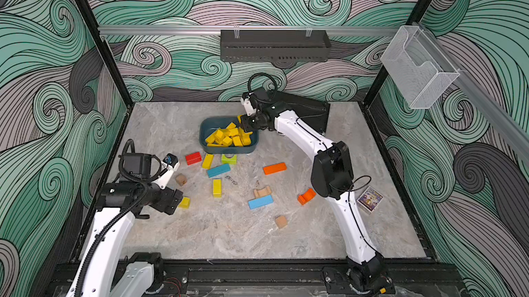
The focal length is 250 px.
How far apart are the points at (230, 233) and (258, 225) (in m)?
0.10
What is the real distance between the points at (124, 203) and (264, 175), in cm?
59.4
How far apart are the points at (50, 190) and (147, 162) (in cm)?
38.3
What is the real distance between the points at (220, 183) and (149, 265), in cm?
37.0
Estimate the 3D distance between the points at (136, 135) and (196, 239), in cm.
53.5
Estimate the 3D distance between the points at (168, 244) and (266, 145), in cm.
53.0
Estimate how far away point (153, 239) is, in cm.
83.2
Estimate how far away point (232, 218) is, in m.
0.88
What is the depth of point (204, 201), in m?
0.92
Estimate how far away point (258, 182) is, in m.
0.96
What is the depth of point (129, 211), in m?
0.49
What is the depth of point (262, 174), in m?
0.99
